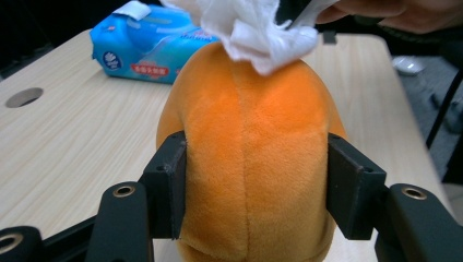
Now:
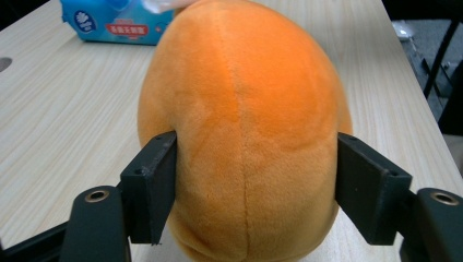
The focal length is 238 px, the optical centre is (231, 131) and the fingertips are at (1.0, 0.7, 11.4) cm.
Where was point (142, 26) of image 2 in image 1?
[163, 68]
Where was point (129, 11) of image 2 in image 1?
[153, 55]
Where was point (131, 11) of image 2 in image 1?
[155, 55]
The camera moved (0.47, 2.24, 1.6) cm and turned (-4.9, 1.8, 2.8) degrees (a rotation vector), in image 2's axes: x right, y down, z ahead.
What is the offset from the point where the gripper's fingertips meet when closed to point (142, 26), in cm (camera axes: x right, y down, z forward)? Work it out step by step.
Match in image 1: (163, 68)
Lens distortion: small
Corrected for the turn = (163, 68) rotated by (4.9, -1.8, -2.8) degrees = (149, 49)
Shift in y = 49 - 26 = 23 px
Pixels from centre = 49 - 131 = -82 px
Depth = (focal length × move down - pixels from centre × move ahead) / shift = (238 × 2.24 - (-82) × 1.6) / 23 = (533.12 - (-131.2)) / 23 = 664.32 / 23 = 28.9 cm
Right of the camera = (x - centre x) × depth / focal length = (142 - 231) × 28.9 / 238 = -10.8 cm
Down from the camera = (y - centre y) × depth / focal length = (26 - 131) × 28.9 / 238 = -12.8 cm
Offset = (right, down, depth) - fingertips = (-10.8, -12.8, 28.9) - (1.0, 0.7, 11.4) = (-11.8, -13.5, 17.5) cm
Between the fingers? no
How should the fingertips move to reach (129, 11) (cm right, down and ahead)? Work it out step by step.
Match in image 1: (153, 55)
Lens distortion: small
Corrected for the turn = (153, 55) rotated by (4.9, -1.8, -2.8) degrees = (138, 35)
Shift in y = 35 - 11 = 24 px
Pixels from centre = 35 - 131 = -96 px
Depth = (focal length × move down - pixels from centre × move ahead) / shift = (238 × 2.24 - (-96) × 1.6) / 24 = (533.12 - (-153.6)) / 24 = 686.72 / 24 = 28.6 cm
Right of the camera ≈ -12.4 cm
Down from the camera ≈ -14.6 cm
Offset = (right, down, depth) - fingertips = (-12.4, -14.6, 28.6) - (1.0, 0.7, 11.4) = (-13.4, -15.3, 17.2) cm
Between the fingers? no
